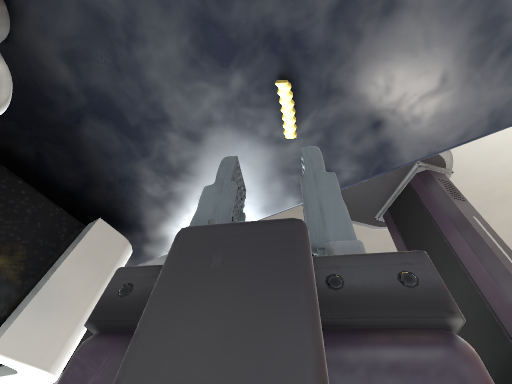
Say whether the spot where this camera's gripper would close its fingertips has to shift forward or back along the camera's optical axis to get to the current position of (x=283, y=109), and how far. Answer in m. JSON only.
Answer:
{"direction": "forward", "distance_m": 0.054}

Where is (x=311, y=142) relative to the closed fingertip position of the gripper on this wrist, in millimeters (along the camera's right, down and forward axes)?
(43, -33, 79)

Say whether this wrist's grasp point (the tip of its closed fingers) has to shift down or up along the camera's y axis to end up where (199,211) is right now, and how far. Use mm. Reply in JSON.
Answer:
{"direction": "down", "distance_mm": 23}

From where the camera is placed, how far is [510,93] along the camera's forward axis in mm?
195

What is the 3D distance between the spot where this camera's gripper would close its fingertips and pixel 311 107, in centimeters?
9.2

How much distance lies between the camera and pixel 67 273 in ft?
0.80

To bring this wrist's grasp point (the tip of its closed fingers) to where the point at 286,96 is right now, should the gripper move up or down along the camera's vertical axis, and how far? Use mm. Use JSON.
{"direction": "up", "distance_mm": 65}

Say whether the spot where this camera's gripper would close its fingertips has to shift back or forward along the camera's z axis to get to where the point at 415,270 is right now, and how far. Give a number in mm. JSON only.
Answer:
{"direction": "back", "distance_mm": 94}

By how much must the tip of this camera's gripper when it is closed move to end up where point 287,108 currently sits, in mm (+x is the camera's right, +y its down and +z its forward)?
(17, -57, 53)

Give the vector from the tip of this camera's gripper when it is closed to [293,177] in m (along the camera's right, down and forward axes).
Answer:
(0.030, -0.002, 0.106)

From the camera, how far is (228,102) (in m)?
0.22

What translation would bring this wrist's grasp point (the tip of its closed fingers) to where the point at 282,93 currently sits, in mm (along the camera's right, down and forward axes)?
(12, -67, 46)

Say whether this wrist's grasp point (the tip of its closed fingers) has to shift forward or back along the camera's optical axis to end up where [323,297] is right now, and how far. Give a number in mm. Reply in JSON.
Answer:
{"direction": "back", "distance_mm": 95}

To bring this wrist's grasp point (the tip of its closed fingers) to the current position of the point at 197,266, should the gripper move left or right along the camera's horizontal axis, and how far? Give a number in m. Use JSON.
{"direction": "left", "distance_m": 0.022}

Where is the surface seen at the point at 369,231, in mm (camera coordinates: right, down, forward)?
(616, 214, 1353)

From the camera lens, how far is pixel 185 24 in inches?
7.33

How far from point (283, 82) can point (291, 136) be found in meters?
0.05

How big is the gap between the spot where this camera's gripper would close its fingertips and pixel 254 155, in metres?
0.10
